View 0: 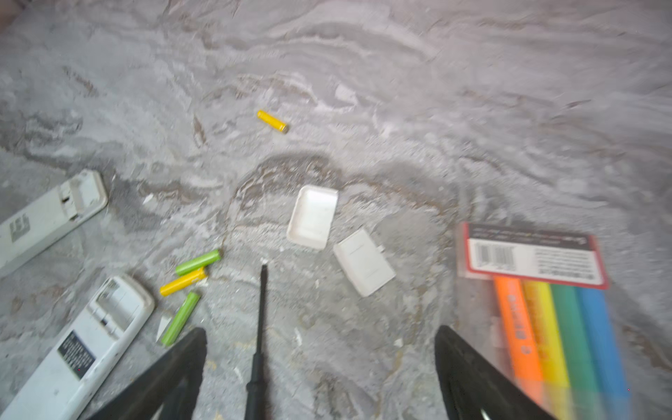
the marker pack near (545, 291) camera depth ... 168 mm
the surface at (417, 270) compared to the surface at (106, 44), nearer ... The surface at (417, 270)
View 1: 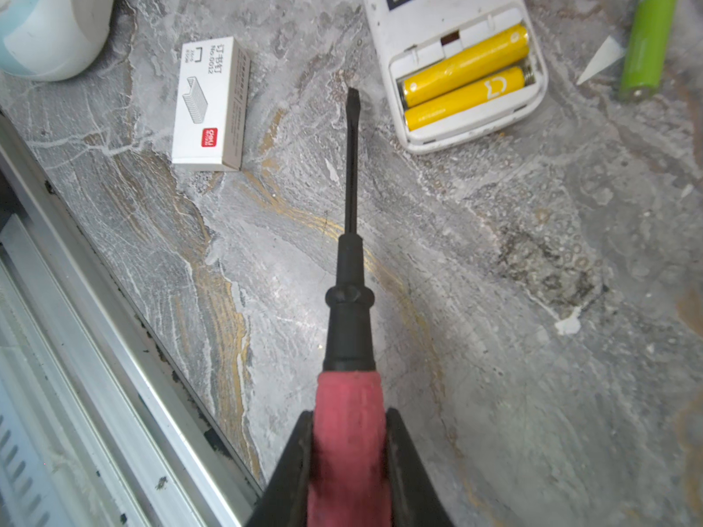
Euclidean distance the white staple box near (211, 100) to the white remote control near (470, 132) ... 118 mm
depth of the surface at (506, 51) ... 105 mm
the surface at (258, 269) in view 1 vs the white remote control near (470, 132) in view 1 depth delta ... 29 mm
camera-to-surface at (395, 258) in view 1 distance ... 128 mm
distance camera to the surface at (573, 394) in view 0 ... 148 mm
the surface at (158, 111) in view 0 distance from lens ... 314 mm
